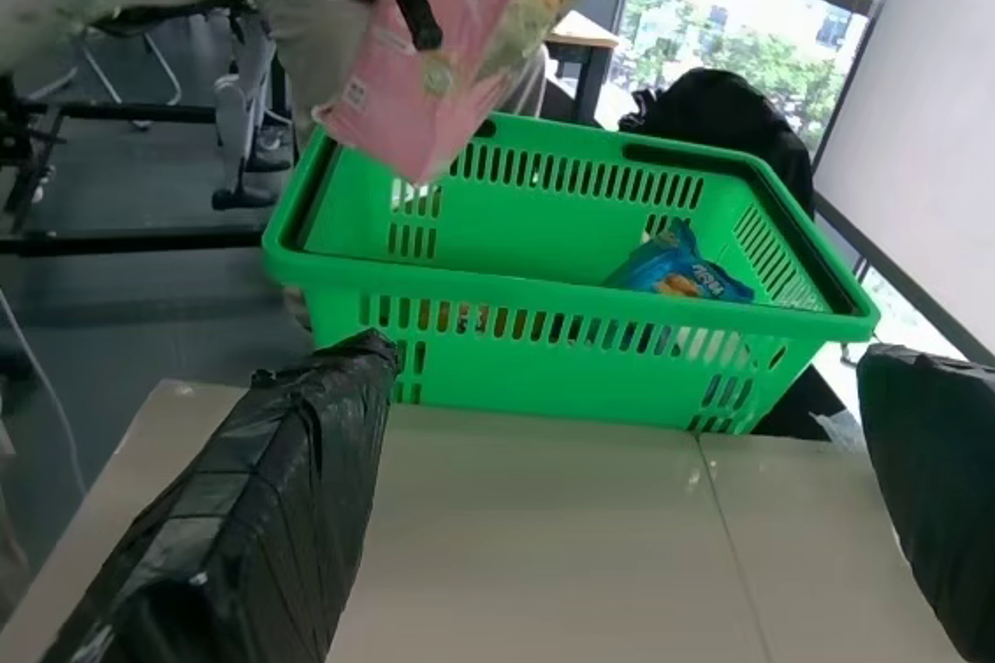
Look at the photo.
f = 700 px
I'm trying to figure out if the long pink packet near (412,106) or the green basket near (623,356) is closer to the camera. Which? The long pink packet.
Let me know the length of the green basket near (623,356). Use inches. 15.7 in.
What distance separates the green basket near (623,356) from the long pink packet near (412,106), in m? 0.215 m.
